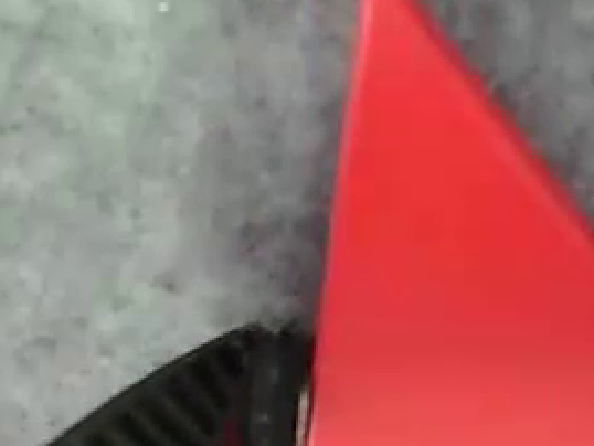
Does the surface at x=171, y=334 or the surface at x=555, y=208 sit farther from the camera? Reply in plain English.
Comparing how far the surface at x=171, y=334 and the surface at x=555, y=208 are from the camera, the farther is the surface at x=171, y=334.
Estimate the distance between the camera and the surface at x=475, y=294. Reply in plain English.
The surface at x=475, y=294 appears at a camera distance of 104 millimeters.
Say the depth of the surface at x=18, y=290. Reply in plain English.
From the viewpoint of this photo, the surface at x=18, y=290 is 117 millimeters away.
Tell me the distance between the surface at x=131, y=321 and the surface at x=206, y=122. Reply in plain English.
A straight line from the surface at x=131, y=321 to the surface at x=206, y=122 would be 28 millimeters long.
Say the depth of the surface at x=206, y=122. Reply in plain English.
The camera depth at the surface at x=206, y=122 is 105 millimeters.
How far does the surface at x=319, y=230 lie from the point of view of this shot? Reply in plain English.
The surface at x=319, y=230 lies at roughly 111 millimeters from the camera.
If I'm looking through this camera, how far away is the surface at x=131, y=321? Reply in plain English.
From the lens, the surface at x=131, y=321 is about 119 millimeters away.
